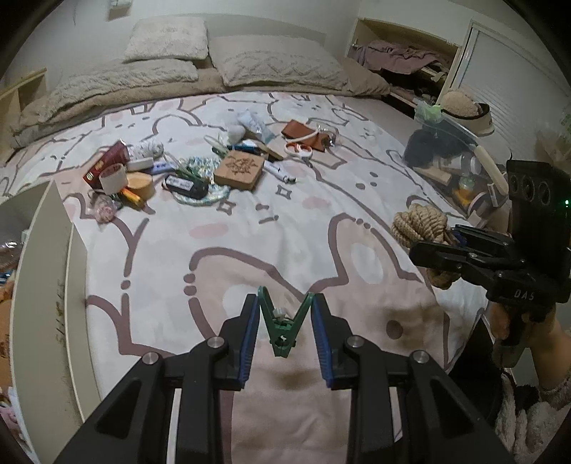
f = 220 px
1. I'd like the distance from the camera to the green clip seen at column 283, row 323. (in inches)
5.2 in.
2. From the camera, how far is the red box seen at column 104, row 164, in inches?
9.2 in.
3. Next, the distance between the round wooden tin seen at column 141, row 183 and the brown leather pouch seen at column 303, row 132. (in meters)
0.358 m.
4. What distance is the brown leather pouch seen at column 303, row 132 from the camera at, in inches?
17.9 in.
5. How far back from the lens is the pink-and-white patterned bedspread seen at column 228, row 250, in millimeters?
244 mm.
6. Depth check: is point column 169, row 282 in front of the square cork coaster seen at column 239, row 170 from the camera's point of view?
Yep.
